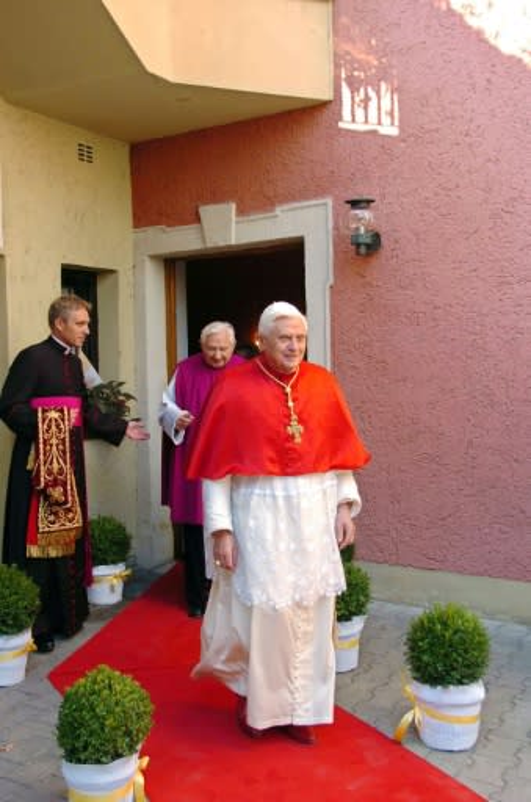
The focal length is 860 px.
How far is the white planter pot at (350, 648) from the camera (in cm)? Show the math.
Edge pixels: (354, 616), (345, 673)
Physical span: about 32.7 cm
Span in the image = sqrt((354 - 345)^2 + (673 - 616)^2) = 58 px
Depth = focal length * physical span / span in the image = 860 * 32.7 / 58 = 484.9 cm
